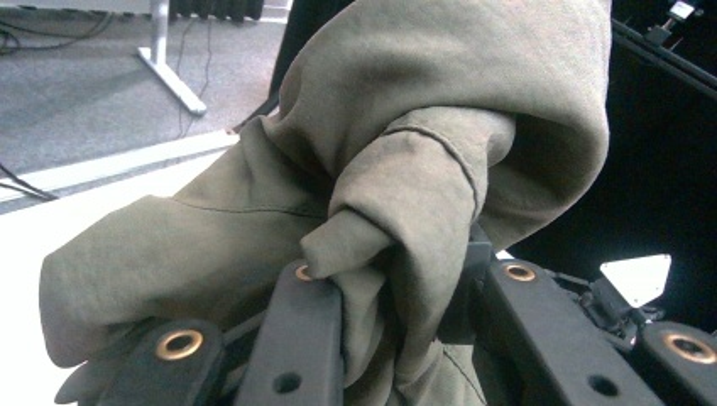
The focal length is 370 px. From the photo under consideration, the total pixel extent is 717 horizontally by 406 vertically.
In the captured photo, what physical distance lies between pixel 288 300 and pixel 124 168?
142.6cm

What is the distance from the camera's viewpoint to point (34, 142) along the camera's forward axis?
1180mm

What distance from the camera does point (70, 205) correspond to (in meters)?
0.437

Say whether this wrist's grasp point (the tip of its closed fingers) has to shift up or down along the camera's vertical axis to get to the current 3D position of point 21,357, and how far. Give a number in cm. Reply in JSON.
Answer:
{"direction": "down", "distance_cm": 12.4}

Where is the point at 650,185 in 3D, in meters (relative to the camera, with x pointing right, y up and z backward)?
(0.842, 0.053, -1.051)

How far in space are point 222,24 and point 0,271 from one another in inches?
91.57

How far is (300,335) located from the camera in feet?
0.199

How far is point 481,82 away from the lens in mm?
82

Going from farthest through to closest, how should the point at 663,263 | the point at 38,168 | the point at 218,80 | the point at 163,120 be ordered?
the point at 218,80, the point at 163,120, the point at 38,168, the point at 663,263

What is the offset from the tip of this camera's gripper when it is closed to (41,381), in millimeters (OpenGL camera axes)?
(-275, -141, -192)

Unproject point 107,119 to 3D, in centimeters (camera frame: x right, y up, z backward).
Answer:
(-94.7, 31.7, -137.2)

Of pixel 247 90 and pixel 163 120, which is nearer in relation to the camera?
pixel 163 120

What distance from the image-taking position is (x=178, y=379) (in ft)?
0.177

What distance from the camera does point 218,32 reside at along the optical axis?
7.207 ft

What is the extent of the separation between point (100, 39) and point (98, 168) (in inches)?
34.32

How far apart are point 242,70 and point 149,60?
46.6 cm

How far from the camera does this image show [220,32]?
2.210 metres

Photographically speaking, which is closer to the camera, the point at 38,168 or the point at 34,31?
the point at 38,168

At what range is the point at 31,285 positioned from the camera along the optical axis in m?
0.354

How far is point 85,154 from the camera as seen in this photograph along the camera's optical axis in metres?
1.228

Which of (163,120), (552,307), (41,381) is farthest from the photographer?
(163,120)

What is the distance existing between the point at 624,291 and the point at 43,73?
6.243ft

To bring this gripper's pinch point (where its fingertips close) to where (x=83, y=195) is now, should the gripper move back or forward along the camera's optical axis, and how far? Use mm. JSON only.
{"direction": "forward", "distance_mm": 341}

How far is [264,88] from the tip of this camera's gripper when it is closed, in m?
2.021

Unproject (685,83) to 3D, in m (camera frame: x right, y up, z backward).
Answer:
(0.854, 0.313, -0.952)

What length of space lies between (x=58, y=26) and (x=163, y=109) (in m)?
0.664
